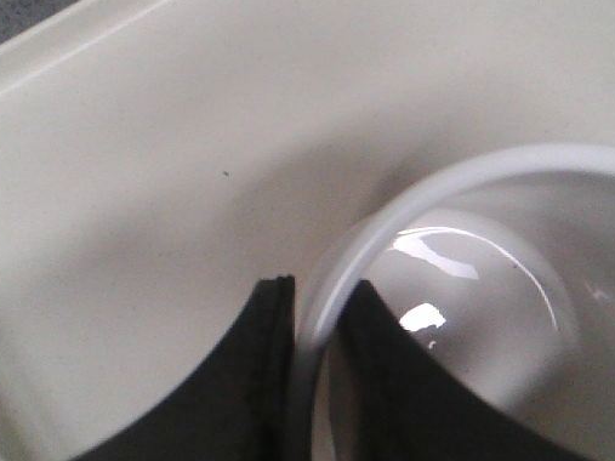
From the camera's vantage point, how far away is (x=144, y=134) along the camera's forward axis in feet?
0.651

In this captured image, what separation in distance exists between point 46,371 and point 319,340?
12.2cm

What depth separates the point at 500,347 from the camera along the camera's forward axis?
0.597 ft

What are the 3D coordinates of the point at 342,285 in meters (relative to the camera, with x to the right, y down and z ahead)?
(0.006, 0.010, 0.106)

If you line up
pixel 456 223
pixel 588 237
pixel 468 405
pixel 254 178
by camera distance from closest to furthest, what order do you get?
1. pixel 468 405
2. pixel 588 237
3. pixel 456 223
4. pixel 254 178

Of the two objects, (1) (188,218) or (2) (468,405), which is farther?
(1) (188,218)

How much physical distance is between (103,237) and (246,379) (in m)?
0.128

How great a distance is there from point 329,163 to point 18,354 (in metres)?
0.115

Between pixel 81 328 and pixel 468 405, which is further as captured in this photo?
pixel 81 328

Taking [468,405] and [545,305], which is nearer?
[468,405]

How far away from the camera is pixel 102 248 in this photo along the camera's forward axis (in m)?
0.194

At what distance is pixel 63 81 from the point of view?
199 mm

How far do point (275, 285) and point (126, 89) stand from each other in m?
0.116

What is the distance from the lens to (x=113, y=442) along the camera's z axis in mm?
68

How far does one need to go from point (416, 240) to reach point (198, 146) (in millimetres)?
79

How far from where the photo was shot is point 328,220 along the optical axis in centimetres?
19.8

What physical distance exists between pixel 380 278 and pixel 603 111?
10.2 centimetres

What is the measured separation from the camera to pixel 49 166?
19.6 cm

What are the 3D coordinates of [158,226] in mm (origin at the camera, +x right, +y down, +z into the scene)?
(-49, -1, 196)

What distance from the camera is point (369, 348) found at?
91 mm

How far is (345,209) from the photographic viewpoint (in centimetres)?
19.8

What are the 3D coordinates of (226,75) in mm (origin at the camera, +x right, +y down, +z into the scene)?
(-28, -53, 201)

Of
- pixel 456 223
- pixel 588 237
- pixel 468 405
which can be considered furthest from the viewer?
pixel 456 223
